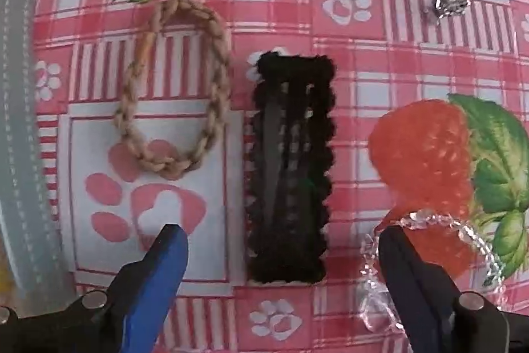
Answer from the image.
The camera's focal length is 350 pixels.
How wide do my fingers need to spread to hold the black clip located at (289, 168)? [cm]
about 3.0 cm

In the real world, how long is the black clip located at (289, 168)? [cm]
about 8.1 cm

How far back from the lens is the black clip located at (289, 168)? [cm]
about 12.3 cm

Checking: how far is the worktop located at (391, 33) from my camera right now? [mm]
about 131 mm

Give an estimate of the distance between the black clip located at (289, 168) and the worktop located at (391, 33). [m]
about 0.067 m

